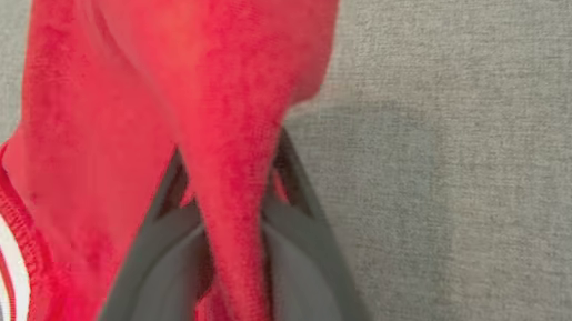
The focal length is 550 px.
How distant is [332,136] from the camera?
0.696 ft

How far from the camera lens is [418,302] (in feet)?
0.613

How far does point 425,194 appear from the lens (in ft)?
0.641

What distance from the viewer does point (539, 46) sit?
0.652ft

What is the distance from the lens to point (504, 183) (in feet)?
0.618

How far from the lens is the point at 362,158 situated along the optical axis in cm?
20.6

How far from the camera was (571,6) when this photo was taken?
20.0 centimetres

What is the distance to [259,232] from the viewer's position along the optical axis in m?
0.081

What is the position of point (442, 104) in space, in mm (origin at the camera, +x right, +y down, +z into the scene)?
(55, -20, 202)

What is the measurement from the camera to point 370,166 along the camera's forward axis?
0.204 metres
